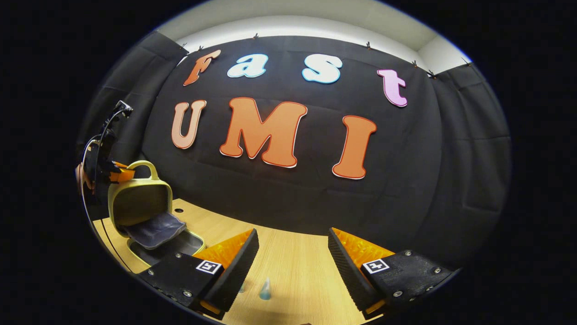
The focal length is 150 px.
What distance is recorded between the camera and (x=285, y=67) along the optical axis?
61.8cm

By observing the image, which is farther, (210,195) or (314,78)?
(210,195)

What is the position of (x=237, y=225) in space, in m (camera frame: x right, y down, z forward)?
(-0.261, 0.356, 0.654)

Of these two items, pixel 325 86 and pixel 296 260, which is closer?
pixel 296 260

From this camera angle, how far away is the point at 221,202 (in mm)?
684

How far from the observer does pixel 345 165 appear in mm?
597

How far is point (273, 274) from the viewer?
36.0 centimetres

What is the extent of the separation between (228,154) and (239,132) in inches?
4.80

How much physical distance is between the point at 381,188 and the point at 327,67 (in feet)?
2.39

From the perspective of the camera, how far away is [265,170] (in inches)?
24.78

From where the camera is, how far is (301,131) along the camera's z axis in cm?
60.4

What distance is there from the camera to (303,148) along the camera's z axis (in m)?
0.61

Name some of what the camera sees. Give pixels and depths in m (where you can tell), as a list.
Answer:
- cable [85,190]
- wooden table [299,267]: 0.417 m
- small pale-yellow suitcase [138,203]

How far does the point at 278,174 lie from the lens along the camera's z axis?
62.6cm

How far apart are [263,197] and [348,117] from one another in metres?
0.56

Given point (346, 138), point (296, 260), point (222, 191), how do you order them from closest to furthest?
point (296, 260) < point (346, 138) < point (222, 191)

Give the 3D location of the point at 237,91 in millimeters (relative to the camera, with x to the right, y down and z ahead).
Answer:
(-259, -402, 635)

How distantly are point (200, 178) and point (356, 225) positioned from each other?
2.770 ft
